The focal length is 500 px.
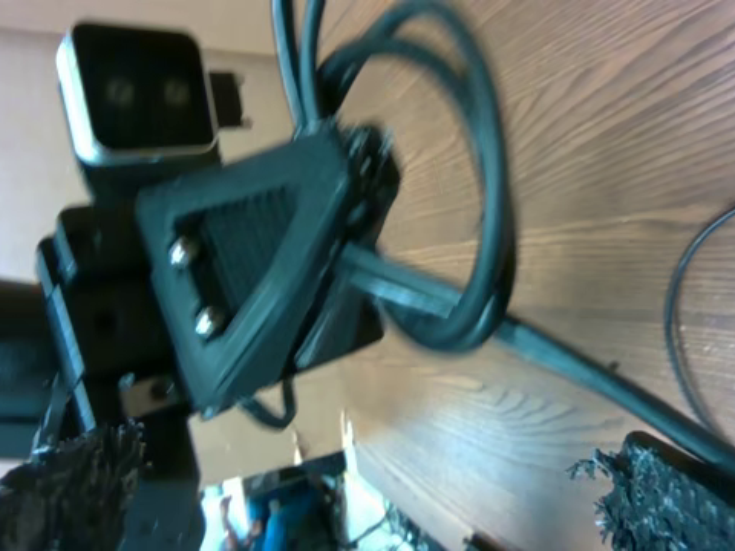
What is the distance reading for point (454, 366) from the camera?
0.61m

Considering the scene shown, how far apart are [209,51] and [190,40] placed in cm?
80.9

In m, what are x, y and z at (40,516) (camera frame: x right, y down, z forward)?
(-0.046, 0.034, 0.071)

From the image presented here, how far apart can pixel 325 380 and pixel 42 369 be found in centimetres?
79.4

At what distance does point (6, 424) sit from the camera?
20.0cm

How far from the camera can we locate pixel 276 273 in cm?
11.7

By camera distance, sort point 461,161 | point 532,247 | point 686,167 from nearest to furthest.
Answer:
point 686,167 < point 532,247 < point 461,161

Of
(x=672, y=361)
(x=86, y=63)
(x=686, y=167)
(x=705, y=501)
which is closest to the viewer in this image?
(x=705, y=501)

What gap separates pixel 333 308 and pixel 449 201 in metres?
0.47

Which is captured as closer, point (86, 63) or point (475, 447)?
point (86, 63)

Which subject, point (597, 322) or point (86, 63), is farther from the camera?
point (597, 322)

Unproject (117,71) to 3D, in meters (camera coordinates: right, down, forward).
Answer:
(-0.080, -0.065, 0.159)

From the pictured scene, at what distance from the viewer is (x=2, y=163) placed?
78.4 cm

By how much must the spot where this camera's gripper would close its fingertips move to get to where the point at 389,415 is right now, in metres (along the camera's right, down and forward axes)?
(0.034, 0.193, 0.712)

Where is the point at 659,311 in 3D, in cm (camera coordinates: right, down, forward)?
(21.3, 2.6, 35.6)

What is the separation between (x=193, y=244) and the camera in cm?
13.7

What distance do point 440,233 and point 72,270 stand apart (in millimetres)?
497

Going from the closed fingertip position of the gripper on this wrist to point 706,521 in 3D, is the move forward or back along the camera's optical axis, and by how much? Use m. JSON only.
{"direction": "back", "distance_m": 0.025}

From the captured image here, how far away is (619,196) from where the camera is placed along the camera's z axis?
0.37 m

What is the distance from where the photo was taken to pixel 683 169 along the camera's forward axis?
32.5cm

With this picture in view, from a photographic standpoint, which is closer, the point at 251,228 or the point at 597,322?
the point at 251,228

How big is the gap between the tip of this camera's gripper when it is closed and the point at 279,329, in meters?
0.04

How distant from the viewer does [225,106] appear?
0.18m

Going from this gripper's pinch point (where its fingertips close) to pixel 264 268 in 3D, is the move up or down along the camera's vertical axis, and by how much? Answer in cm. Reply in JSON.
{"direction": "up", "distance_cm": 3.6}

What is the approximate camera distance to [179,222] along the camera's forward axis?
0.14 meters

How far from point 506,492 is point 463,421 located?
0.310 feet

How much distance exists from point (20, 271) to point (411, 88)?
67.1 cm
